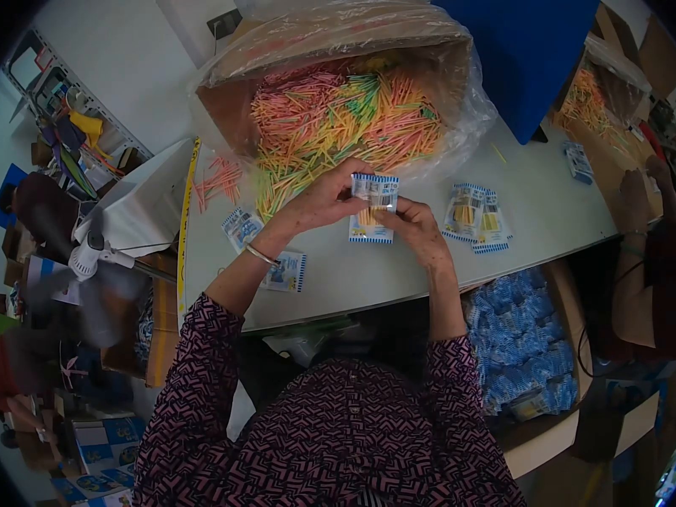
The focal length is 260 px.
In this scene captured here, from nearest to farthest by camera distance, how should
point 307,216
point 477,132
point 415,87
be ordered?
1. point 307,216
2. point 477,132
3. point 415,87

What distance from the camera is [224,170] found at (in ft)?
1.761

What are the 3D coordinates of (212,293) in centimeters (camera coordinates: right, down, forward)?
(-16.3, 5.0, 30.5)

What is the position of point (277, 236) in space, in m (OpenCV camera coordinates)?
(-0.073, -0.021, 0.306)

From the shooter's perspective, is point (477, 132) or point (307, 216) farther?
point (477, 132)

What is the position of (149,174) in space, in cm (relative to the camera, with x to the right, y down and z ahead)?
(-60.8, -26.0, 64.2)

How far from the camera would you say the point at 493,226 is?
0.377m

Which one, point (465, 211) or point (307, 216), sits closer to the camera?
point (307, 216)

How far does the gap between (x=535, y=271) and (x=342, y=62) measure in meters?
0.705

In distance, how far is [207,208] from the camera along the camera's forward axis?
511 millimetres

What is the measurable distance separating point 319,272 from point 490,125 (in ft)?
1.307

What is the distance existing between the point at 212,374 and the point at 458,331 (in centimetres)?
32.2

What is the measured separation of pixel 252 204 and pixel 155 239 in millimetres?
477

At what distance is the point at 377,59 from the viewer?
49.9 cm

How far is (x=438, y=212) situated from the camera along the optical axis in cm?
41.8

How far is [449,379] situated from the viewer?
0.305m

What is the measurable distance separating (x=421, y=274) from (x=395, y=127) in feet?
0.934

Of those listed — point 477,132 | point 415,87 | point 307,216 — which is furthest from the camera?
point 415,87

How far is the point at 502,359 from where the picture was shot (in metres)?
0.442

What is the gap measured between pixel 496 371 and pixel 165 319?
3.374 feet

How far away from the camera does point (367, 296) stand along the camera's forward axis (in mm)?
410

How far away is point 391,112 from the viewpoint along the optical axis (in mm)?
452
